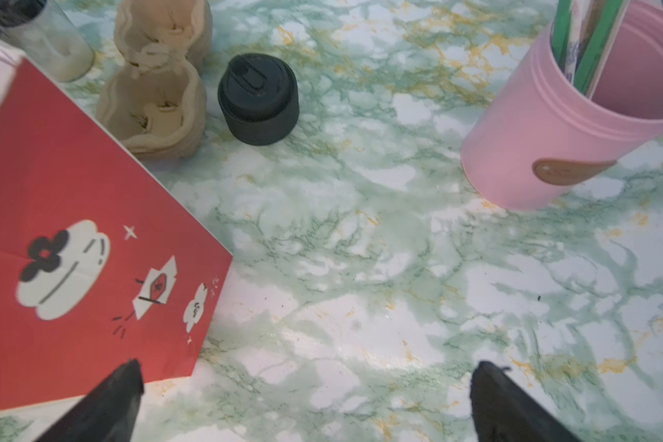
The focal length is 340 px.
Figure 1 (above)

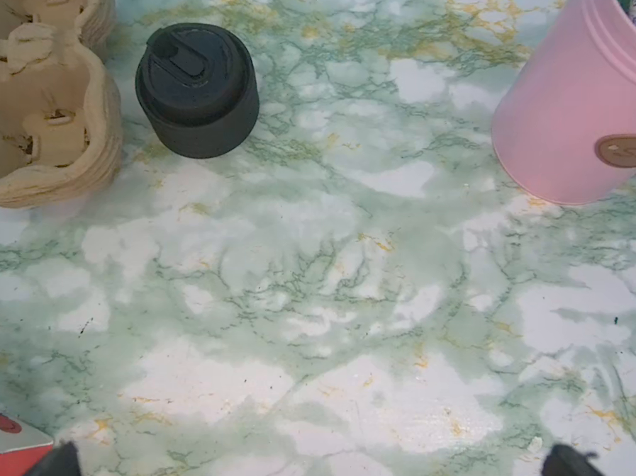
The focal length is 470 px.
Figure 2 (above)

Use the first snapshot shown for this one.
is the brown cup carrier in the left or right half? left
